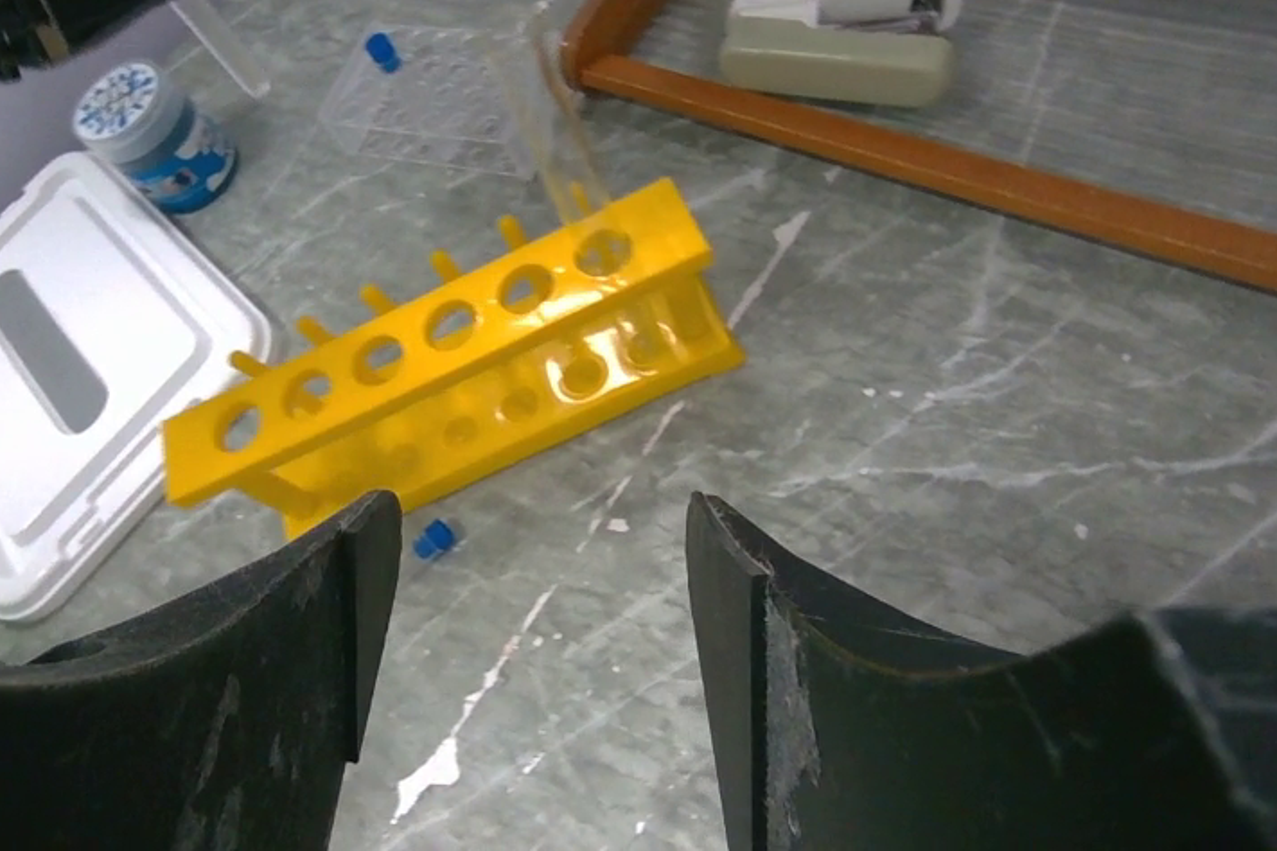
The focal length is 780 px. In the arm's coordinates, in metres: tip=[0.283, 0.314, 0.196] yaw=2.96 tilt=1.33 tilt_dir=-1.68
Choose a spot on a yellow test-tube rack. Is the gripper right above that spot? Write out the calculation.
Yellow test-tube rack: pixel (464, 358)
Where the gripper would land: (694, 656)
Offset right in the image ≈ -0.065 m
Offset up in the image ≈ 0.097 m
Image right, in the arm's axes = (cos(yaw), sin(yaw)) = (cos(2.96), sin(2.96)) = (-0.984, 0.181)
Image up, in the arm's axes = (-sin(yaw), cos(yaw)) = (-0.181, -0.984)
Move = offset right · image right + offset up · image up = -0.065 · (-0.984, 0.181) + 0.097 · (-0.181, -0.984) = (0.046, -0.107) m
Goal = tip + move = (0.283, 0.314) + (0.046, -0.107) = (0.329, 0.207) m
Distance to move = √(0.046² + (-0.107)²) = 0.116 m
Lined up (within 0.02 m)? 0.116 ≥ 0.02, so no
